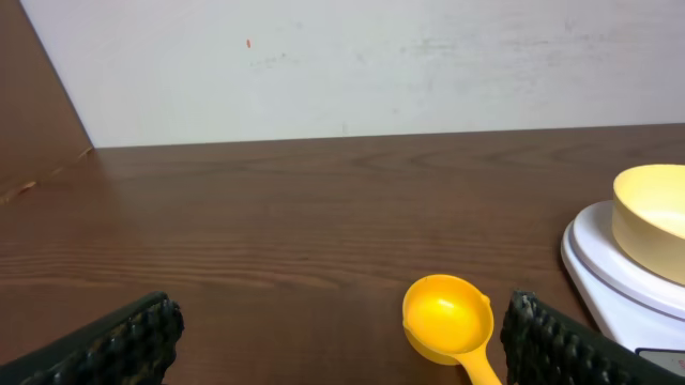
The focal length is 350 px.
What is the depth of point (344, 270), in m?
0.34
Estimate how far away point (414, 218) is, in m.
0.40
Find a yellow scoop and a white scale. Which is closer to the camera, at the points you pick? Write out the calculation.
Yellow scoop: pixel (445, 306), depth ≈ 28.8 cm
White scale: pixel (634, 299), depth ≈ 25.0 cm
Compare the depths: 25.0 < 28.8
Answer: white scale
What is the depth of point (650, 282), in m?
0.25
